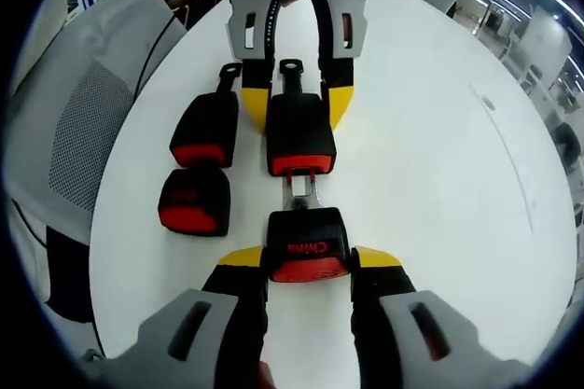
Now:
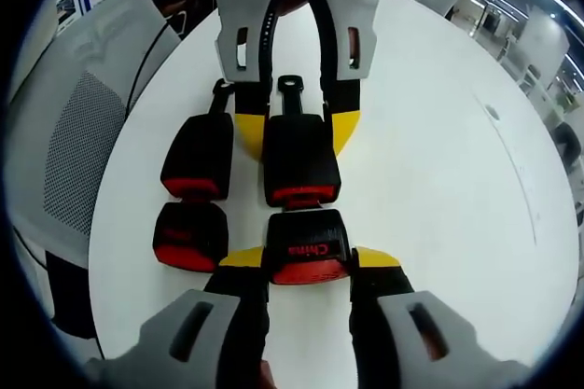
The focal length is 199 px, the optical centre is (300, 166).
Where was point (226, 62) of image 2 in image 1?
[235, 42]
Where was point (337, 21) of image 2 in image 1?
[332, 8]
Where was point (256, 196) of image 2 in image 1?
[258, 166]
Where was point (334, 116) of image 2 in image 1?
[331, 90]
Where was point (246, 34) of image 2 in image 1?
[254, 19]
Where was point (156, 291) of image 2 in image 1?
[157, 260]
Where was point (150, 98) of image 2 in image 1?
[158, 82]
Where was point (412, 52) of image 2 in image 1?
[411, 43]
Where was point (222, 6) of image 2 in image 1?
out of view
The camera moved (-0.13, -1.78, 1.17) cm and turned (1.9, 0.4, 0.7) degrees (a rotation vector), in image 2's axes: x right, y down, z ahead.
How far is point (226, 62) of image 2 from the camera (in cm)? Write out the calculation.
In image 1: (235, 42)
Lens distortion: too large to triangulate
Depth ≈ 10.0 cm
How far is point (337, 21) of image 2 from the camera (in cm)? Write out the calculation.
In image 1: (332, 8)
Lens distortion: too large to triangulate
Depth ≈ 9.0 cm
